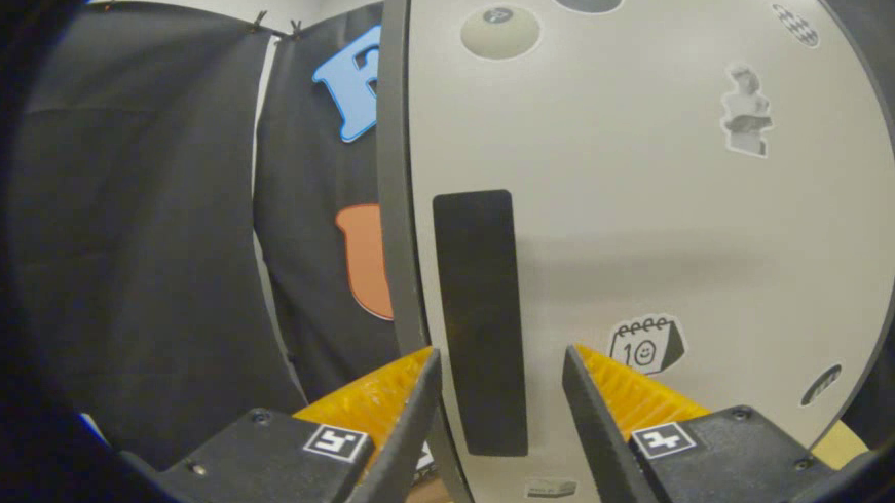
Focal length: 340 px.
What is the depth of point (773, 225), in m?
0.14
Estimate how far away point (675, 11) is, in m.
0.14
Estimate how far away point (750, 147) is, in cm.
13.7
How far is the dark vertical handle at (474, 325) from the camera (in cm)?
17.0
